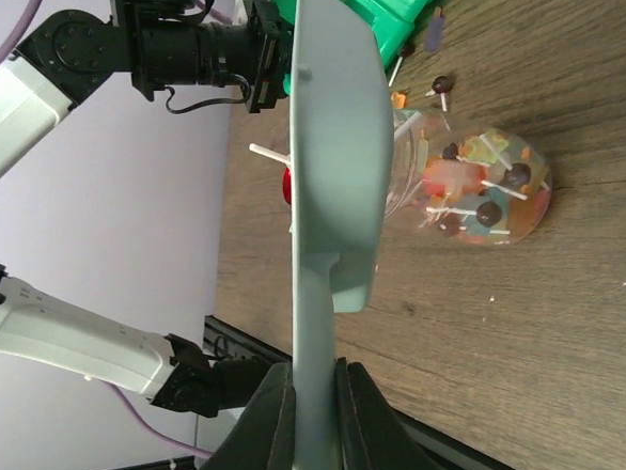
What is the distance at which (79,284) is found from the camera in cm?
73.2

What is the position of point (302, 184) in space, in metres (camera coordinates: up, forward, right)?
(0.011, 0.094, -0.002)

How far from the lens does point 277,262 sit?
583 millimetres

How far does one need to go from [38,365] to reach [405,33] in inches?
29.73

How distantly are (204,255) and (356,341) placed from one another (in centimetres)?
51.2

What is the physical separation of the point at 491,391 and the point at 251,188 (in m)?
0.498

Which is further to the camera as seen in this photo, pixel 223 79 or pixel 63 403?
pixel 63 403

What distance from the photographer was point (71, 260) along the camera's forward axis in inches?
28.56

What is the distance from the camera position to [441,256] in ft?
1.075

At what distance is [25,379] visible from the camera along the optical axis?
27.06 inches

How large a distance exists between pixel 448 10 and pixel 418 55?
42mm

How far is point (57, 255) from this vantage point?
2.343 feet

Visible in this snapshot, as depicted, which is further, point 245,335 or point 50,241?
point 50,241

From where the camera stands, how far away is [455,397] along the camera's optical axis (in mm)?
305

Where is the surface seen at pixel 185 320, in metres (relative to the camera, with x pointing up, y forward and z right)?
(-0.172, 0.829, -0.255)

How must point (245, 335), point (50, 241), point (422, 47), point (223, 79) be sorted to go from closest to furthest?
point (422, 47) < point (223, 79) < point (245, 335) < point (50, 241)

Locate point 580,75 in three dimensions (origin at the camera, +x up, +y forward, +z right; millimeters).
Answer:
(95, 246, 159)

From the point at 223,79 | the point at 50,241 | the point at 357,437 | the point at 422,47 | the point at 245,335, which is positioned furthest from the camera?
the point at 50,241

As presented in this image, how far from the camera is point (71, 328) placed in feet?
1.383

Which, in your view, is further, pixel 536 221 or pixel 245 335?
pixel 245 335

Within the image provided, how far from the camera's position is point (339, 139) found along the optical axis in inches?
3.63

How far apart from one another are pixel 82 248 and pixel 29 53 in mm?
479

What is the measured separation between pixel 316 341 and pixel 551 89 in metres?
0.255
